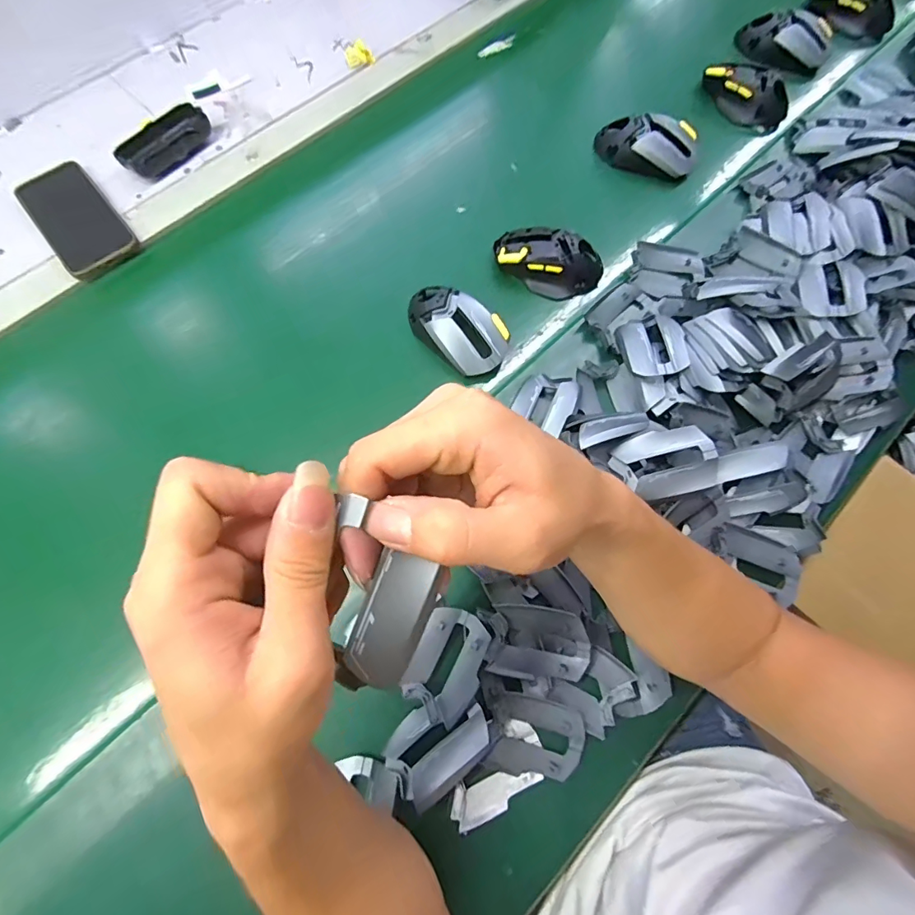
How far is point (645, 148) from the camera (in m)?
0.55
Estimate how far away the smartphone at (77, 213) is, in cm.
53.4
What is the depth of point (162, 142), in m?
0.56
